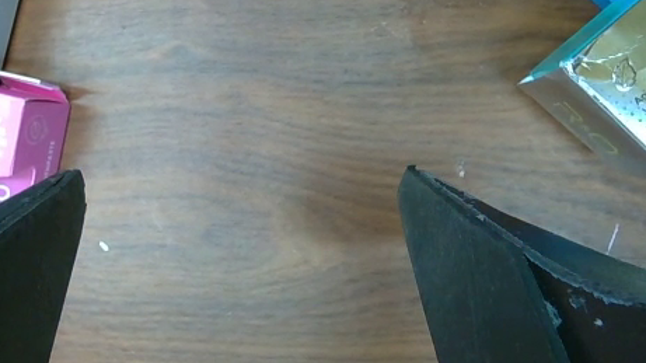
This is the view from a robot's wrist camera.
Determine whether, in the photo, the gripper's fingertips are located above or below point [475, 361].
Above.
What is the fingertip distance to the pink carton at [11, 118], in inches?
5.2 in.
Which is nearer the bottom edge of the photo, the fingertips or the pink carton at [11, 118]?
The fingertips.
